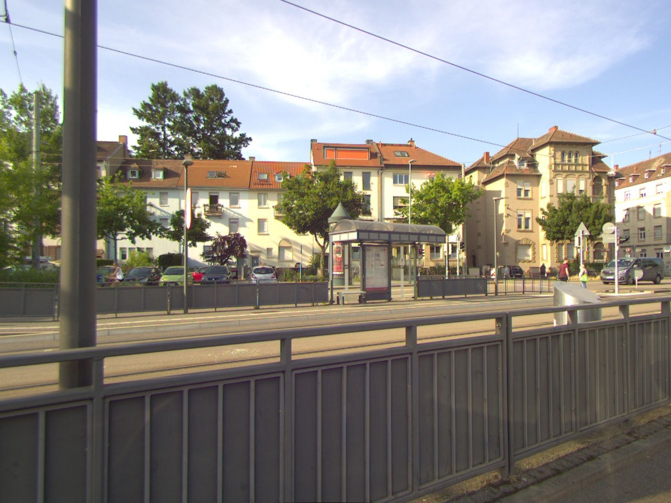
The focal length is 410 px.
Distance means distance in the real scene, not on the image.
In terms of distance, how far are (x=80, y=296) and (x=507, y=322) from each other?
37.7ft

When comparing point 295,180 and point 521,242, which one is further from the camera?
point 521,242

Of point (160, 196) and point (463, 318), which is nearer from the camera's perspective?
point (463, 318)

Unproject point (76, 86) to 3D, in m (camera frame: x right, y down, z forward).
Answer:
(-0.86, -0.53, 1.36)

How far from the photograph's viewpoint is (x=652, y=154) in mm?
71509

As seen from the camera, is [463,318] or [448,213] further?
[448,213]

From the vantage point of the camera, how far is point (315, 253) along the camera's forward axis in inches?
1912

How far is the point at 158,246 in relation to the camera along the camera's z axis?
46561mm

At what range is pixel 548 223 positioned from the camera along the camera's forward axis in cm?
4387

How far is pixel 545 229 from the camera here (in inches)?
1714

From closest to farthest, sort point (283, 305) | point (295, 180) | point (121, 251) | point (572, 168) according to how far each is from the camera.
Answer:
1. point (283, 305)
2. point (295, 180)
3. point (121, 251)
4. point (572, 168)

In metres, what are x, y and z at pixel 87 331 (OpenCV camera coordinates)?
(-5.43, 1.68, 8.94)

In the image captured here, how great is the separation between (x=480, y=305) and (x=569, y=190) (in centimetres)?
3424

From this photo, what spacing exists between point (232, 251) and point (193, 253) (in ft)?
26.0

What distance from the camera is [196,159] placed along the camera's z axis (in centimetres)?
5107

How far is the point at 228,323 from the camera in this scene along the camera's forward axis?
1040cm

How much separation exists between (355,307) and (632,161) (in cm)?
8362

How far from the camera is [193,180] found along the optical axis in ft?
155

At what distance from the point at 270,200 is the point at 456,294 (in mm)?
33555

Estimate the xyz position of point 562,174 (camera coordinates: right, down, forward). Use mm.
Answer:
(27576, -8985, 50581)

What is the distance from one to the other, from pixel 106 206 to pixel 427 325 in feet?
68.5

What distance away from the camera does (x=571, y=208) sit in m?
41.4

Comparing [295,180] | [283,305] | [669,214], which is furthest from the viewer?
[669,214]
